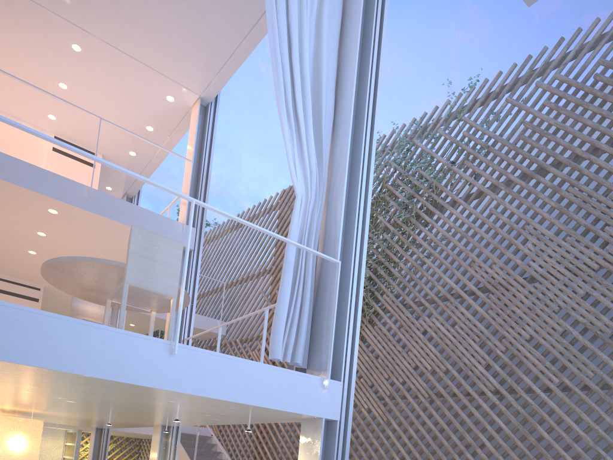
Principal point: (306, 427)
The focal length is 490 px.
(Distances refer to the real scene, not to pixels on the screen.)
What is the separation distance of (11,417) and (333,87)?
2636mm

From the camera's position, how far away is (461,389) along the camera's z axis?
16.7 feet

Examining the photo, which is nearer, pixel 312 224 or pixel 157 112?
pixel 312 224

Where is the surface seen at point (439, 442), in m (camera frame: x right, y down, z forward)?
(1.41, 0.15, 5.25)

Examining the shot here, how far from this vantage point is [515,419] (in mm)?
3268

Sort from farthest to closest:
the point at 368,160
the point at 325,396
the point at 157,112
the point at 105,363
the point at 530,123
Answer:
the point at 157,112 → the point at 530,123 → the point at 368,160 → the point at 325,396 → the point at 105,363

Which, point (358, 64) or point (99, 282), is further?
point (358, 64)

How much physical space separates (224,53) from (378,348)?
7.74 feet

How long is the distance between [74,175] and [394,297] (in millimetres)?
3073

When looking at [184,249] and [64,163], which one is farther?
[64,163]

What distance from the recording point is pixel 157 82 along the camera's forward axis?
3.63m

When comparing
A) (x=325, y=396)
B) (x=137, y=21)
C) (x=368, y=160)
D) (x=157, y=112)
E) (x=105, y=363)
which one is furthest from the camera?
(x=157, y=112)

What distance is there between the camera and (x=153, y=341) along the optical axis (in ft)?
5.27

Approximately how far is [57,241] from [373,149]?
8.84 feet

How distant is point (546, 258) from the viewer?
325 cm

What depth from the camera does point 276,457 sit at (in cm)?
501

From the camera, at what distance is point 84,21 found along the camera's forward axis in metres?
3.17

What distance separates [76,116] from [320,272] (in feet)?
10.9

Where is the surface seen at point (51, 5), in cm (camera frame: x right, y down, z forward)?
(-159, -264, 308)

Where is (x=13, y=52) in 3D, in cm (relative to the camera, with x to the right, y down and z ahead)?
(-207, -265, 347)

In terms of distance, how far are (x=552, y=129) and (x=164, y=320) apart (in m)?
4.38

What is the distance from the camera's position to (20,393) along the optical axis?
2205 millimetres

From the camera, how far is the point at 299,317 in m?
2.13
